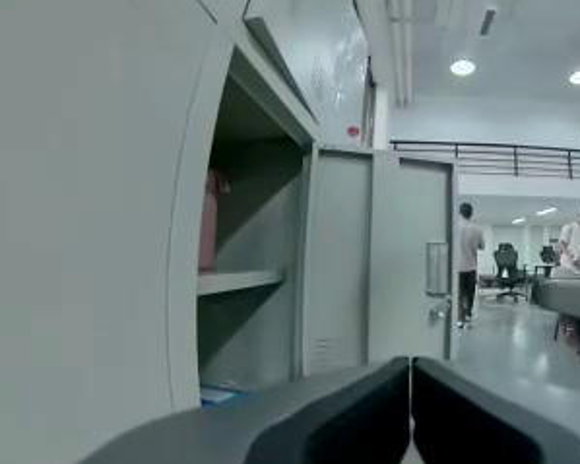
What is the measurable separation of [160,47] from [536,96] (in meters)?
7.299

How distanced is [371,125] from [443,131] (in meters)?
1.576

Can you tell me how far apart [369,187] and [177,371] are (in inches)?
14.66

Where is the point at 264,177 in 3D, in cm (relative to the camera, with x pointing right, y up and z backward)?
(-4.7, 9.7, -54.5)

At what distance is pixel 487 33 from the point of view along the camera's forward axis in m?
3.586

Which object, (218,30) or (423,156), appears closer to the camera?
(218,30)

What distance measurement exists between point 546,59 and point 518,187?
2.711m

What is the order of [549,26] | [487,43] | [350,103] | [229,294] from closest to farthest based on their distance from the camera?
1. [229,294]
2. [350,103]
3. [549,26]
4. [487,43]

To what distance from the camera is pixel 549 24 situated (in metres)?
2.754

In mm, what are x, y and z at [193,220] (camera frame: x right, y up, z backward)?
(-72, 8, -230)

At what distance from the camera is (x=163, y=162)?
0.199m

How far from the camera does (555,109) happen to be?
168.73 inches

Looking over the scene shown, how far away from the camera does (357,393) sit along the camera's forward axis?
8.5cm

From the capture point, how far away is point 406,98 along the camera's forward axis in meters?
5.714

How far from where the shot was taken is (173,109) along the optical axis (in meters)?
0.201

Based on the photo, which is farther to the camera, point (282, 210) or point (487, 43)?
point (487, 43)

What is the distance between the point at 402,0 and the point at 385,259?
16.422 ft

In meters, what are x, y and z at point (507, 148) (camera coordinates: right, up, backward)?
(4.367, 1.762, -4.736)

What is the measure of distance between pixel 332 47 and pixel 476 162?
19.432ft

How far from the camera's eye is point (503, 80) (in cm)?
450.1

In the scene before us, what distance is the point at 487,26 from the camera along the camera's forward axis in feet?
11.234

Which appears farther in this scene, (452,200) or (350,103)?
(350,103)

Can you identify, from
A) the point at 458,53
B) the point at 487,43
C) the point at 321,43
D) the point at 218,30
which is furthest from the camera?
the point at 458,53
